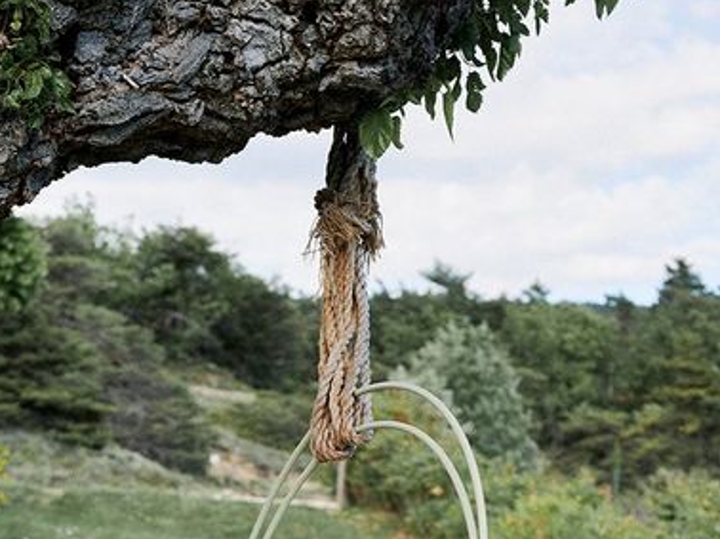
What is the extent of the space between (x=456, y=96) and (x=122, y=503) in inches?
758

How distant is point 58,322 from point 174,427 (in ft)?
12.3

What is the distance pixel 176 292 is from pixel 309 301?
27.4 feet

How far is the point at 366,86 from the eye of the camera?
9.43 ft

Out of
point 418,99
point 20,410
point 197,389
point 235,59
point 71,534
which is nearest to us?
point 235,59

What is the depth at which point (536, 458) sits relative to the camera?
84.7 ft

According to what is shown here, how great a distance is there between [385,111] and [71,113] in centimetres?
79

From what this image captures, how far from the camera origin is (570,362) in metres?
37.6

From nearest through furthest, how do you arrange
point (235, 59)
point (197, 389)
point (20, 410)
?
point (235, 59) < point (20, 410) < point (197, 389)

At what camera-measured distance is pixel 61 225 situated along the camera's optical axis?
37.6 m

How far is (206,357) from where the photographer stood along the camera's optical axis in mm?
39240

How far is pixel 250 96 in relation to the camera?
9.19ft

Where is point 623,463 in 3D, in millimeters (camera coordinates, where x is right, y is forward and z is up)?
(6917, 33972, -5106)

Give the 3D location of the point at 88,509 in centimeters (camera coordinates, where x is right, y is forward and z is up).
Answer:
(-446, 2082, -395)

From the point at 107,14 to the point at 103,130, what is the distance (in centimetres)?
25

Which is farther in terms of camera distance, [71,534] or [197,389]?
[197,389]

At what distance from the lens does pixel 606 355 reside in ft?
122

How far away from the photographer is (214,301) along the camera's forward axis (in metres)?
37.7

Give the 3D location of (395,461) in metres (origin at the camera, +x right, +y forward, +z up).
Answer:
(0.57, 20.82, -3.12)

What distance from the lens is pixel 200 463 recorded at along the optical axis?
30657mm

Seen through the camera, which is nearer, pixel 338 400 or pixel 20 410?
pixel 338 400

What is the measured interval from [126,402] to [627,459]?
43.2ft
